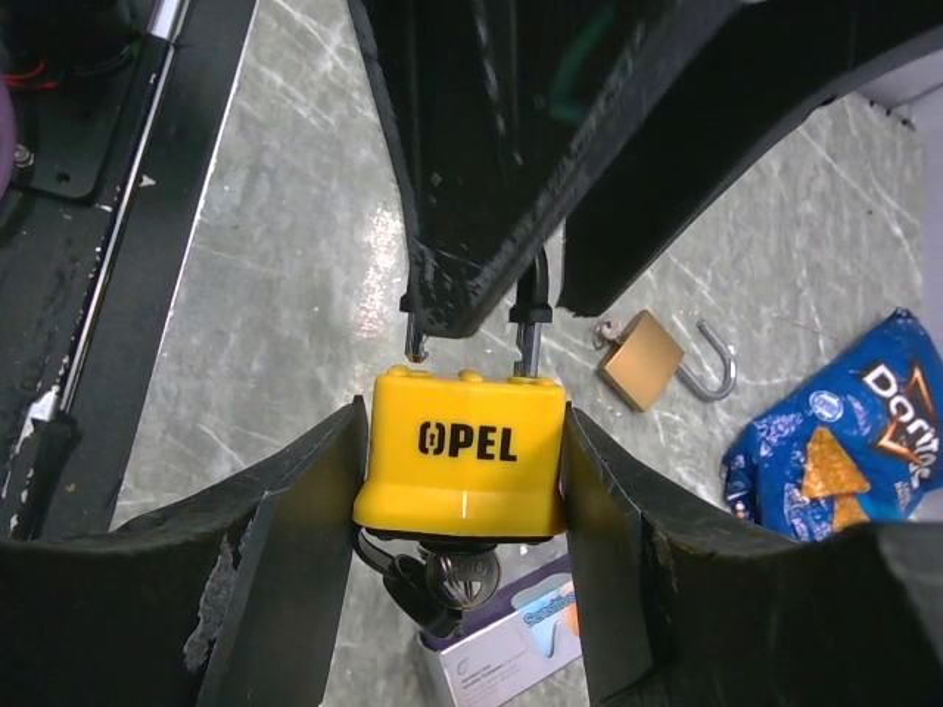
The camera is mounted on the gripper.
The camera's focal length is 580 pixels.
Depth reading at the yellow padlock marked OPEL at (463, 464)?
Answer:
Approximately 127 millimeters
Width across the yellow padlock marked OPEL at (463, 464), please.
Answer:
Approximately 42 millimeters
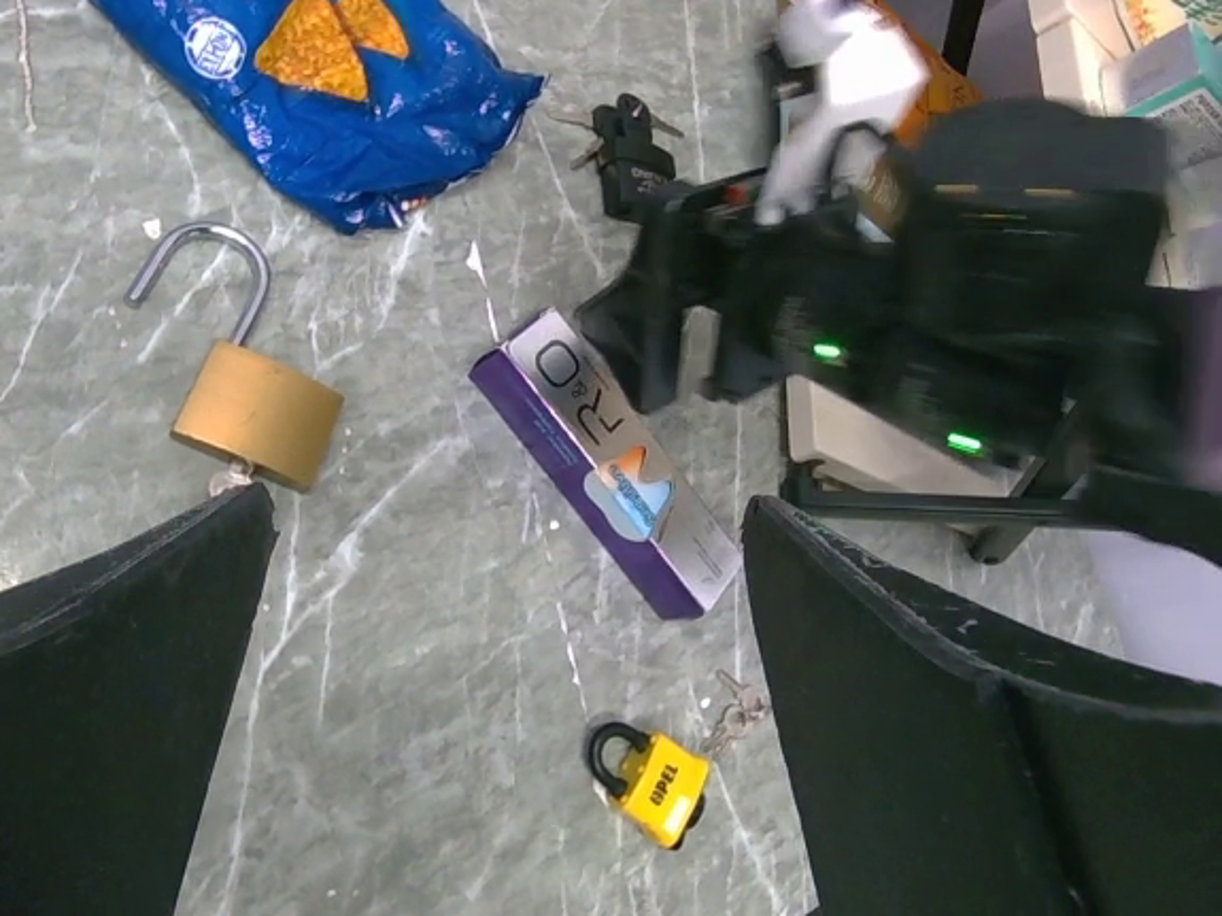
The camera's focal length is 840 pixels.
Depth reading at the padlock at (657, 787)?
Answer:
Approximately 428 millimeters
Width across the padlock at (657, 787), please.
Answer:
Approximately 44 millimeters
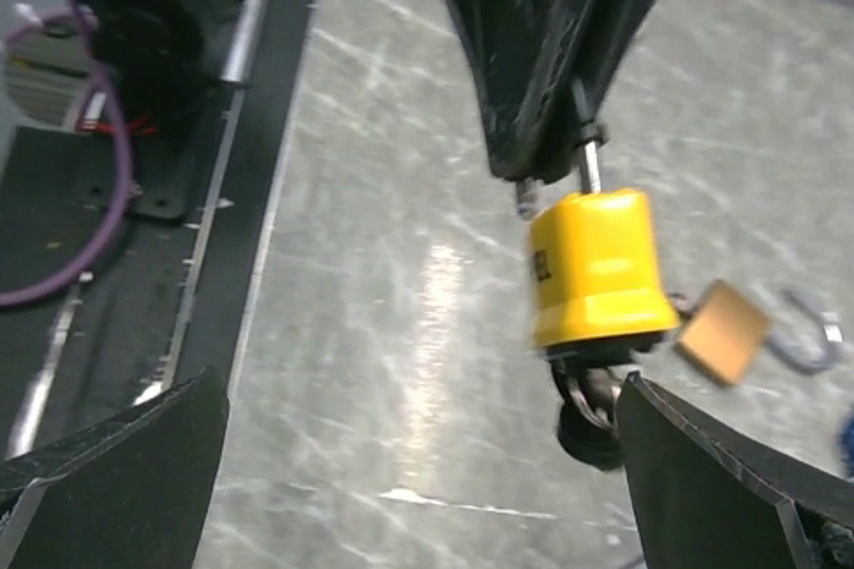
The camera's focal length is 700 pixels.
Depth reading at the padlock at (726, 330)?
Answer:
Approximately 499 millimeters
